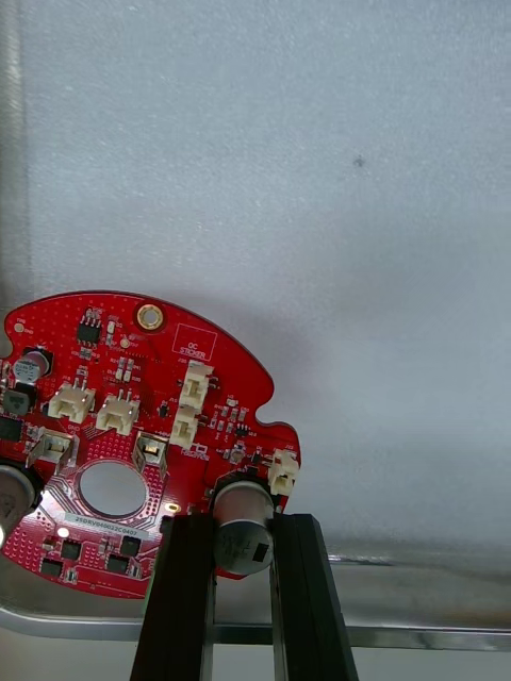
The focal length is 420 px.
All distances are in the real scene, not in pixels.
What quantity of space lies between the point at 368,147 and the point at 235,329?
69 millimetres

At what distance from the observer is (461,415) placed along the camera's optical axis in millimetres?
154

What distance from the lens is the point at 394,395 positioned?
15.1cm

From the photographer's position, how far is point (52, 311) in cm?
10.0

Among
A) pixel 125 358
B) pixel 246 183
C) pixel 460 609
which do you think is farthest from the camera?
pixel 460 609

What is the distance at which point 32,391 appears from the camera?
0.105 metres

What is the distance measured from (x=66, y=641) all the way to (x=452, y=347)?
0.700ft

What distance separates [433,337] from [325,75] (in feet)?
0.296

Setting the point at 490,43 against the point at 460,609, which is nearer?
the point at 490,43

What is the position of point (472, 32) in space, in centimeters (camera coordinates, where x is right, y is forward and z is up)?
(6.3, 11.4, 8.2)

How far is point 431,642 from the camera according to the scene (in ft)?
0.521

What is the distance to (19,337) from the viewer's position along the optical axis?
102mm

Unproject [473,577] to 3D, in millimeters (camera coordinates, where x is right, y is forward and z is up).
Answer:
(97, 176, -105)

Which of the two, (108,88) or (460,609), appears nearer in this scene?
(108,88)

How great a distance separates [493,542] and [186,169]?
191 mm

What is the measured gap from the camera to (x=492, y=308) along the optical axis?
0.463ft

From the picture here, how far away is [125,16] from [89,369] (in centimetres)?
9.4

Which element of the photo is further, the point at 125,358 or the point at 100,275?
the point at 100,275

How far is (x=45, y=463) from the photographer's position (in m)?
0.111

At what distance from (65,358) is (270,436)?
0.056m

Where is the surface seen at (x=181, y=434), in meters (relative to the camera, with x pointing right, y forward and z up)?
(-0.016, 0.104, -0.026)

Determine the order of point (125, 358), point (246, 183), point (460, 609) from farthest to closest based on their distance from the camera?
point (460, 609) > point (246, 183) > point (125, 358)

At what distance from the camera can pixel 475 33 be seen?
11.5 centimetres
